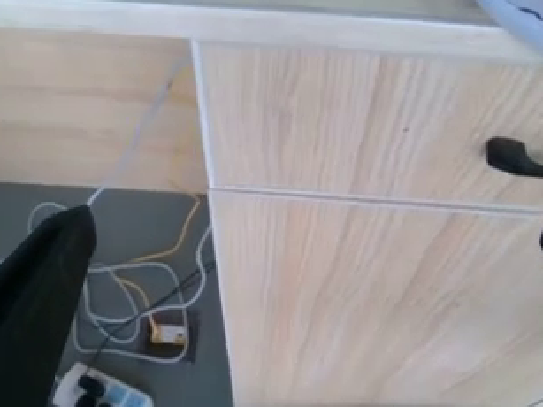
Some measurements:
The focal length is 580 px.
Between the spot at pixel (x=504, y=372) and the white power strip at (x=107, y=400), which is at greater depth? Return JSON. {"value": "white power strip at (x=107, y=400)"}
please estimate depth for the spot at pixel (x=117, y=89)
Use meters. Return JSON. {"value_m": 0.96}
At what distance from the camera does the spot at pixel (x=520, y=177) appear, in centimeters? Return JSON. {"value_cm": 36}
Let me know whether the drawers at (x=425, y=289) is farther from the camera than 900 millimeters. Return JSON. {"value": false}
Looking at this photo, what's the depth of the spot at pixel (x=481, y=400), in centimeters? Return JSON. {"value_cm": 81}
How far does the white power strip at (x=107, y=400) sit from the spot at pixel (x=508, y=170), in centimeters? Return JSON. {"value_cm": 86}
